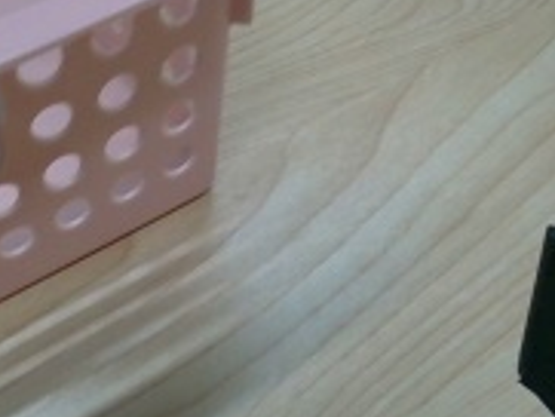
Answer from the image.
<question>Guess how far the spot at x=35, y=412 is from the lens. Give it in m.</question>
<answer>Approx. 0.146 m.</answer>
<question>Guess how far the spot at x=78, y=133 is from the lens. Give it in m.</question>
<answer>Approx. 0.136 m.</answer>
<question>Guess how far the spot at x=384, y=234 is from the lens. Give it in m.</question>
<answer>Approx. 0.188 m.</answer>
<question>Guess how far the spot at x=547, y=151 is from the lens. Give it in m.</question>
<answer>Approx. 0.212 m.</answer>
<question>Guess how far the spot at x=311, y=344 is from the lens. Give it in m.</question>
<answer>Approx. 0.165 m.</answer>
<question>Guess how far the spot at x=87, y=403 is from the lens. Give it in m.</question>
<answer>Approx. 0.149 m.</answer>
